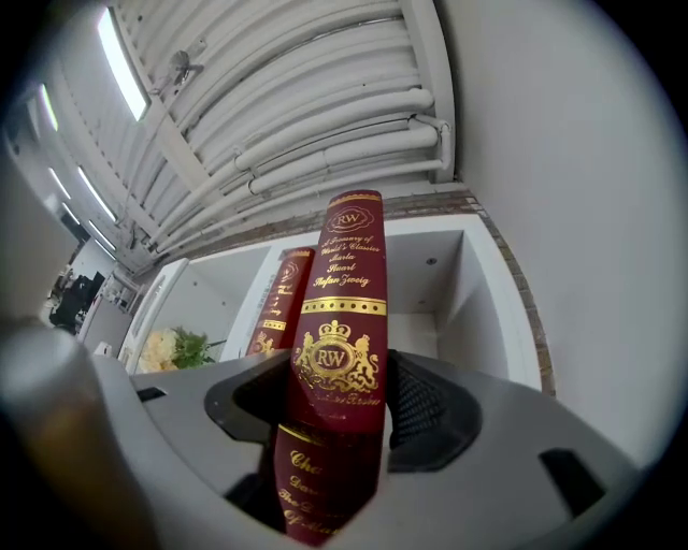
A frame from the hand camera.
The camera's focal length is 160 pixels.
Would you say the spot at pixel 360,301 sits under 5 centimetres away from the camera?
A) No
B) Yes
A

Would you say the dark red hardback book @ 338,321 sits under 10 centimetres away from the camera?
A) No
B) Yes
B

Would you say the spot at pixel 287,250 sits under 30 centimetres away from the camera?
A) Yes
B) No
A

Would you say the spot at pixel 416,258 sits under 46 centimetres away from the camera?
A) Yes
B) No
A

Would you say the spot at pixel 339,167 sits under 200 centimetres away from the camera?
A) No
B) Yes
B

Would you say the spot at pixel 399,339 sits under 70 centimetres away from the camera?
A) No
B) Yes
B

